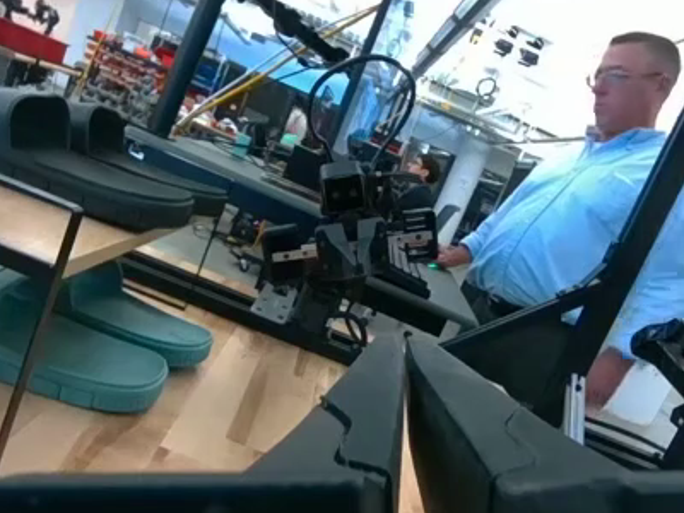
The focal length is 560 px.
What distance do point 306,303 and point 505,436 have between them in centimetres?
59.1

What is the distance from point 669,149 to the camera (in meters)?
0.627

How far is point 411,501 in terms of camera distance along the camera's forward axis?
39.9cm

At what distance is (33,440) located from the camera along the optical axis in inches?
12.67

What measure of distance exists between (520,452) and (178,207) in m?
0.444

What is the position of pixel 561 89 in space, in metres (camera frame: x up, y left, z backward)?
(1.044, -1.375, -3.434)

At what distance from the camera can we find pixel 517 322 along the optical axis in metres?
0.725

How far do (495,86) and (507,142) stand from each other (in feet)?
1.200

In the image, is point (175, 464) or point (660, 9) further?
point (660, 9)

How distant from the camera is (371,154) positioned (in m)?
0.619

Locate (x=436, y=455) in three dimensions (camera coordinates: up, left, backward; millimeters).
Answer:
(-29, -14, -79)

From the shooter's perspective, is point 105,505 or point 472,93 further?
point 472,93

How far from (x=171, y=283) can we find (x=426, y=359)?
56.4 cm

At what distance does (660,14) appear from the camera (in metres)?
3.219

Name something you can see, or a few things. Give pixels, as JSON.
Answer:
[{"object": "black slides", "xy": [41, 134]}, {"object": "teal slides", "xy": [7, 312]}, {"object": "light blue shirt", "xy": [587, 240]}]

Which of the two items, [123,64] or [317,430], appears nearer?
[317,430]

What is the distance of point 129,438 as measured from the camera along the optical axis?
1.161 feet

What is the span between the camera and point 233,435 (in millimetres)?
397
